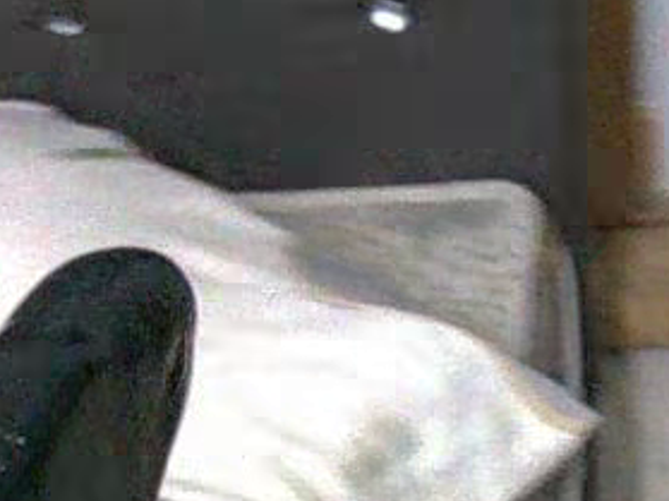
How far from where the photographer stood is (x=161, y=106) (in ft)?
2.873

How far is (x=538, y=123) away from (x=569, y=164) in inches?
1.93

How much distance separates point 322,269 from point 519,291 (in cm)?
19.9

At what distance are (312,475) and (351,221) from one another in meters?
0.353

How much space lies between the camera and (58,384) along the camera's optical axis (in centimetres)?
7.6

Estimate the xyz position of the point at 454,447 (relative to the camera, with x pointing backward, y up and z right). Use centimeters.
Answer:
(-52.1, -10.7, 6.5)

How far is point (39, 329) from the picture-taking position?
84 millimetres

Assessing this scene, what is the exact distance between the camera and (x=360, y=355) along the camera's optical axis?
0.517m

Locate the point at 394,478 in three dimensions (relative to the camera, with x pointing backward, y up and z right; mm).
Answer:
(-508, -120, 31)

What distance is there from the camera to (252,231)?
23.27 inches

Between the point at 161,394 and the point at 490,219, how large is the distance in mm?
694

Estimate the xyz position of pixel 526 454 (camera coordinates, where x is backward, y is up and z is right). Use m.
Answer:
(-0.533, -0.114, 0.107)

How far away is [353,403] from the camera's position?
504 mm

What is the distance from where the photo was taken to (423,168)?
85.3 centimetres

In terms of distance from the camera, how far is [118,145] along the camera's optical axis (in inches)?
27.35

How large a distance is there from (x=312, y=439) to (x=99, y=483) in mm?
418

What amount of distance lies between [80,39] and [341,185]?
0.253 meters

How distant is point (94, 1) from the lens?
32.40 inches
